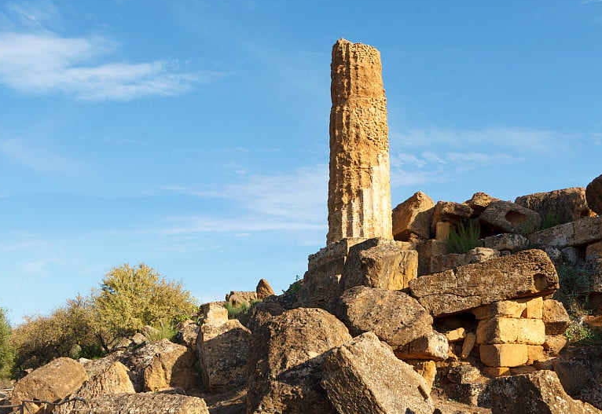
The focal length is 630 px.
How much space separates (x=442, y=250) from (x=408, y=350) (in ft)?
17.6

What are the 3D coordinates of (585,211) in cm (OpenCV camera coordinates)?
(678, 11, 1505)

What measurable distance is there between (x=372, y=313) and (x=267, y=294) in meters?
13.6

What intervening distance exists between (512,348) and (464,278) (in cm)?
123

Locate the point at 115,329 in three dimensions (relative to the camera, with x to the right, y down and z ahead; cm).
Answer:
(-698, 460, 2388)

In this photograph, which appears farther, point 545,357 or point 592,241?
point 592,241

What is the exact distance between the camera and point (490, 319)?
9513 mm

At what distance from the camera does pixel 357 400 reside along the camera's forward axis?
6.75 metres

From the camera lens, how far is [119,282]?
2410 centimetres

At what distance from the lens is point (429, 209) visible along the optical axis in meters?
17.2

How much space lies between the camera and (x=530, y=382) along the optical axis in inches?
252

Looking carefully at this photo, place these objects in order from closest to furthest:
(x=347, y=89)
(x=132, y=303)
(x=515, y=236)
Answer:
(x=515, y=236), (x=347, y=89), (x=132, y=303)

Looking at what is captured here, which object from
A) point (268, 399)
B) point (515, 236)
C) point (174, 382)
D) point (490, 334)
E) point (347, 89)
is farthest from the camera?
point (347, 89)

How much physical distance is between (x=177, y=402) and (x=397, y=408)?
2508mm

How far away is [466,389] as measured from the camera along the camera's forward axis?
8.75 meters

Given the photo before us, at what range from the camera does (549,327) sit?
10.1 metres

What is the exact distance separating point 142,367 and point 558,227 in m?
8.88

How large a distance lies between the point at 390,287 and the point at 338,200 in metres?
5.67

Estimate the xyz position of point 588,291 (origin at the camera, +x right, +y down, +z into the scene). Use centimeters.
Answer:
(514, 152, 1131)

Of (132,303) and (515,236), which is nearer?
(515,236)

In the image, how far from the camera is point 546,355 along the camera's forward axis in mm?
9752

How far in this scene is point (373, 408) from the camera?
263 inches

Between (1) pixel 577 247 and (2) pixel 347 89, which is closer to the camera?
(1) pixel 577 247
